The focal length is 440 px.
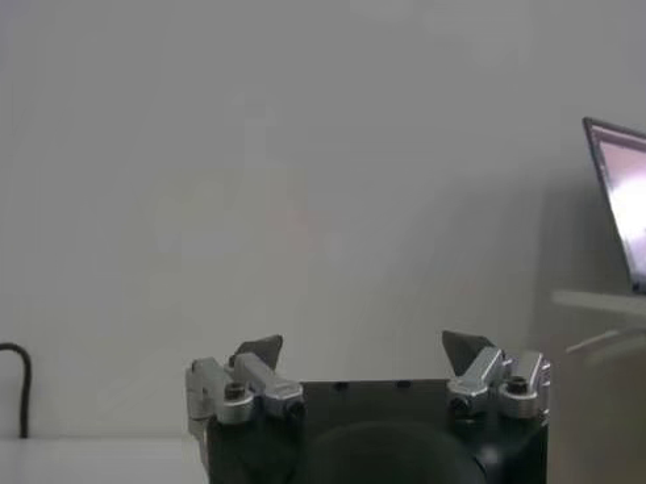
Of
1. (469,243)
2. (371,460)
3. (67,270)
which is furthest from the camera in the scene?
(469,243)

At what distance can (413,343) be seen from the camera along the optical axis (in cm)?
56.3

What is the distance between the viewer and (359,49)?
0.55m

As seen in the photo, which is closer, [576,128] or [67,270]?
[67,270]

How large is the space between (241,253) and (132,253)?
121 millimetres

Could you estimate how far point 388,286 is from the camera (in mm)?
558

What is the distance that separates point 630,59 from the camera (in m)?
0.62

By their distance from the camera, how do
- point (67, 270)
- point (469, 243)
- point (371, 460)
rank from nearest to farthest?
point (371, 460), point (67, 270), point (469, 243)

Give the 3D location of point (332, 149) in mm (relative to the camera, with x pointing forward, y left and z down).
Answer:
(546, -12, -116)

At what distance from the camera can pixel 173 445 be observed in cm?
49.3

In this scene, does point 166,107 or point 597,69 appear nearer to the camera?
point 166,107

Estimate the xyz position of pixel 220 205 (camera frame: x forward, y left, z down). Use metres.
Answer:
(0.524, 0.120, -0.043)

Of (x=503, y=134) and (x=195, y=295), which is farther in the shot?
(x=503, y=134)

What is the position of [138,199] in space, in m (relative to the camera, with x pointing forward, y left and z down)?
(0.509, 0.209, -0.048)

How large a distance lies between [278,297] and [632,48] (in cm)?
64.3

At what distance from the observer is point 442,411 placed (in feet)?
0.48

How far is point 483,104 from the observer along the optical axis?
582mm

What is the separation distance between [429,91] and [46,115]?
45.2cm

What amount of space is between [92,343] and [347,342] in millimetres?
294

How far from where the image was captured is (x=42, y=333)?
1.614ft

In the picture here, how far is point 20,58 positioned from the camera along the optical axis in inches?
19.32

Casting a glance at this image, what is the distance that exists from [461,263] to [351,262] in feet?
0.50

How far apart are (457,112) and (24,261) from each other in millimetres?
548
